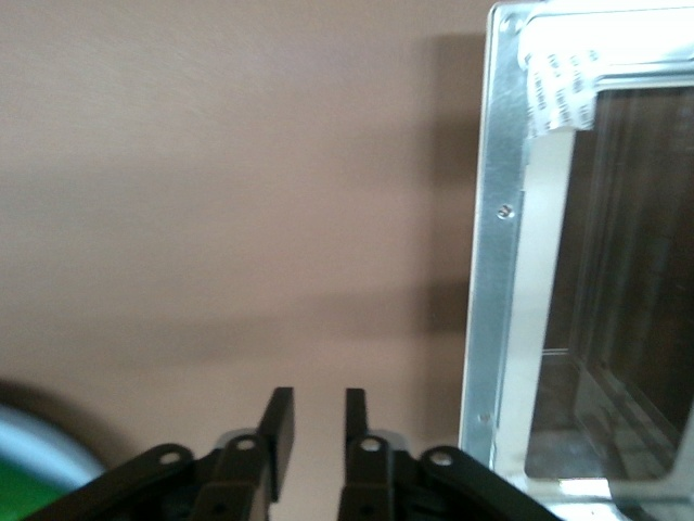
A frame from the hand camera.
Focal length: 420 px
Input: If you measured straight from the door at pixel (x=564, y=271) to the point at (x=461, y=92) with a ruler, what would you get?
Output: It comes to 11.9 cm.
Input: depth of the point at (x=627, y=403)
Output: The camera is 27.4 cm from the point at (x=627, y=403).
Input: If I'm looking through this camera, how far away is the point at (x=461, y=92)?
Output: That's 20.9 cm.
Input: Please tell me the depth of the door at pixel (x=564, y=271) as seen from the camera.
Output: About 24.3 cm.
